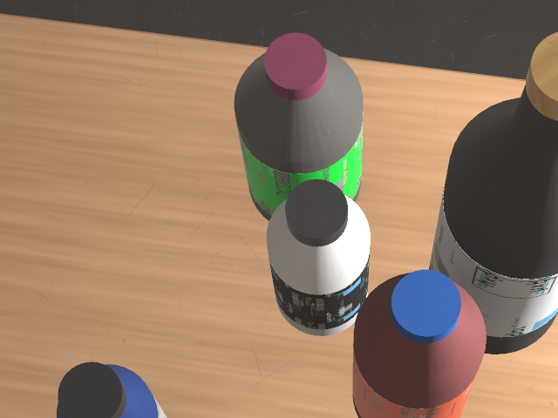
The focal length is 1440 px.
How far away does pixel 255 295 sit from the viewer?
2.698 ft

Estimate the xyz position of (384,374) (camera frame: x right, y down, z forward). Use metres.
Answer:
(0.049, 0.076, 0.660)

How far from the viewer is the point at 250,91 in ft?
2.371

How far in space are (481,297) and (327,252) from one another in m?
0.080

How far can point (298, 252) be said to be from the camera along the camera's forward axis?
70.4cm

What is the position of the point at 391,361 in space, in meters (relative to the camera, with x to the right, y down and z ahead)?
(0.051, 0.069, 0.652)

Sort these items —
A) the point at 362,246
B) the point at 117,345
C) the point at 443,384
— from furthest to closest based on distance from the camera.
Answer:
the point at 117,345 > the point at 362,246 > the point at 443,384

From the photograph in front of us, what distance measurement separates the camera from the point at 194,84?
86.8 centimetres

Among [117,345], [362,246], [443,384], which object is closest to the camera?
[443,384]

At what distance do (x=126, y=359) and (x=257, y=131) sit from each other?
171mm

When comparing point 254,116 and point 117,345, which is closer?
point 254,116

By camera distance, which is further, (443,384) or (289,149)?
(289,149)

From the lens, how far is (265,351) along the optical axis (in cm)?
81.2

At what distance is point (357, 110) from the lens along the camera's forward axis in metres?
0.729

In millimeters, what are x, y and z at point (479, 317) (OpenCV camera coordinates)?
(93, 51, 671)

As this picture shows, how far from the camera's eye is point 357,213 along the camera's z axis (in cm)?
72.0

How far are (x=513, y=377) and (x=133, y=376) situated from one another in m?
0.225

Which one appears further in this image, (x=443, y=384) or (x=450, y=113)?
(x=450, y=113)

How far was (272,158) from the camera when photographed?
72.7cm

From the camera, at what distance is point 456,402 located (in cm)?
69.9

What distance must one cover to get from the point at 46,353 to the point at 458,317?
291mm

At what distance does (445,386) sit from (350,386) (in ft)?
0.489

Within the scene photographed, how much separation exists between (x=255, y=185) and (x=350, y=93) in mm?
98
